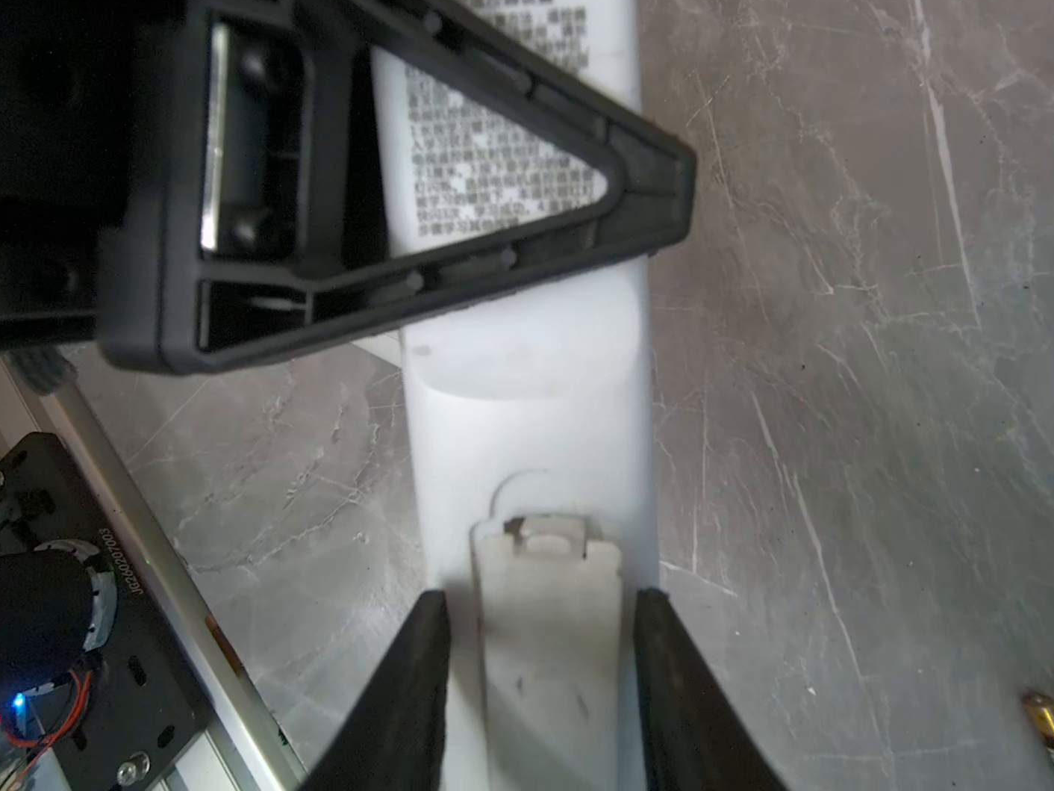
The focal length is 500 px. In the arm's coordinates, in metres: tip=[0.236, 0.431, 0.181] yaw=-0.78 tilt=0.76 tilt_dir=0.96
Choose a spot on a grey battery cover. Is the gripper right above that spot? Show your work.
Grey battery cover: pixel (548, 669)
Going straight down, the gripper lands at: (547, 616)
Gap right in the image ≈ 0.001 m
Gap up in the image ≈ -0.008 m
Image right, in the arm's axes = (cos(yaw), sin(yaw)) = (cos(-0.78), sin(-0.78)) = (0.711, -0.703)
Image up, in the arm's axes = (-sin(yaw), cos(yaw)) = (0.703, 0.711)
Move = gap right × image right + gap up × image up = 0.001 × (0.711, -0.703) + (-0.008) × (0.703, 0.711) = (-0.005, -0.006) m
New position = tip + move = (0.236, 0.431) + (-0.005, -0.006) = (0.231, 0.425) m
Distance to move = √((-0.005)² + (-0.006)²) = 0.008 m
Lined up (within 0.02 m)? 0.008 < 0.02, so yes
